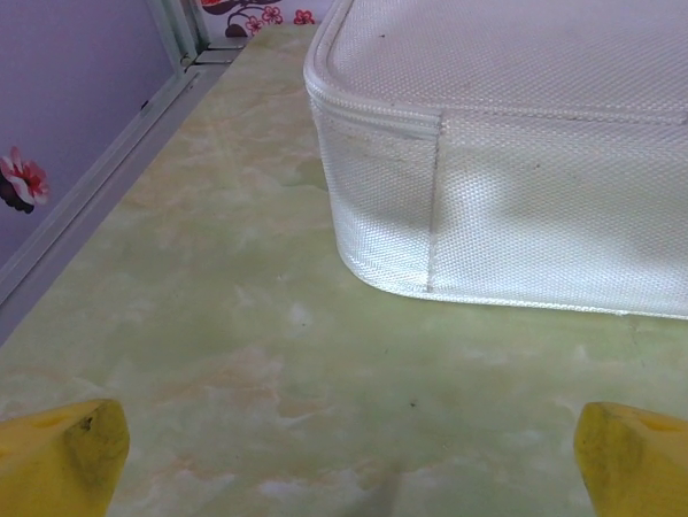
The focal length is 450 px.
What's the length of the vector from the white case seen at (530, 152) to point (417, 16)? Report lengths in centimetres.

It's about 7.4 centimetres.

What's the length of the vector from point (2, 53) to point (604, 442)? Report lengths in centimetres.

It's about 36.5 centimetres.

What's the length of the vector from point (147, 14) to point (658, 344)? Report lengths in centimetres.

It's about 45.2 centimetres.

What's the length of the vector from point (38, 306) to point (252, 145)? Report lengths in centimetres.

It's about 15.1 centimetres.

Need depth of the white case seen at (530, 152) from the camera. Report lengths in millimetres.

The camera is 135 millimetres from the white case seen at (530, 152).

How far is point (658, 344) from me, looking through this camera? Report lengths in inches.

Depth: 6.9 inches.

